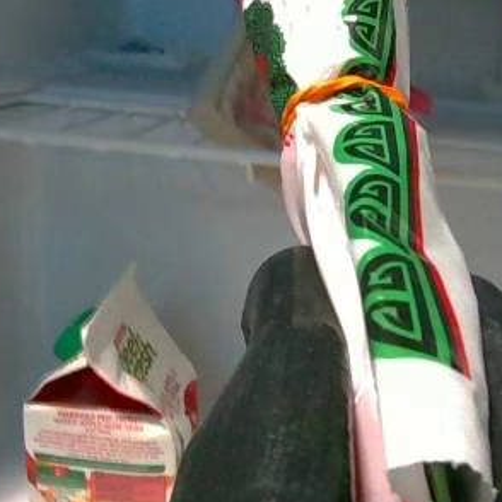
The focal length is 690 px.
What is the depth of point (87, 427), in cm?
29.8
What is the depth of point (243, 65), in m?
0.297
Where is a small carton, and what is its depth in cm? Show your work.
Position in the image: (113, 419)
Edges: (26, 401), (197, 401)
Span in pixels = 197 - 26 = 171 px
True span ~ 7.2 cm
Distance = focal length * true span / span in pixels = 690 * 7.2 / 171 = 29.1 cm
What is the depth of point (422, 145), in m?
0.094
